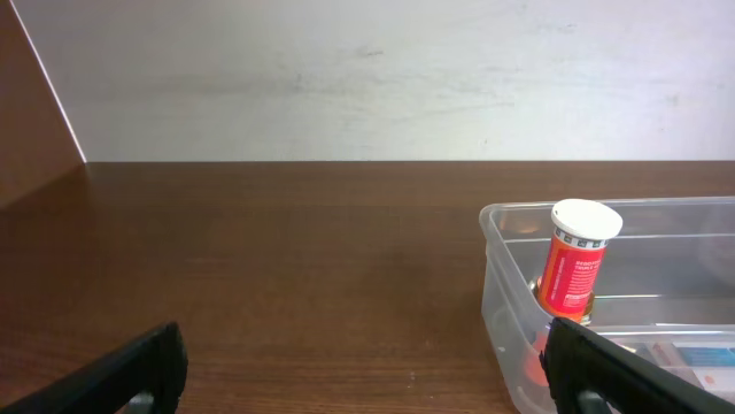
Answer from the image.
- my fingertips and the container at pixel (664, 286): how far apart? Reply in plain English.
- Around 35.8 centimeters to the container at pixel (664, 286).
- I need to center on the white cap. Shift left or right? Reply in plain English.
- I'd say right.
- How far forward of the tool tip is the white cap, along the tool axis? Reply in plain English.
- Looks like 10.9 centimeters.
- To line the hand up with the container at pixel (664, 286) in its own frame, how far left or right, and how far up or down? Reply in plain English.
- You'd move 26.5 centimeters right and 13.7 centimeters down.
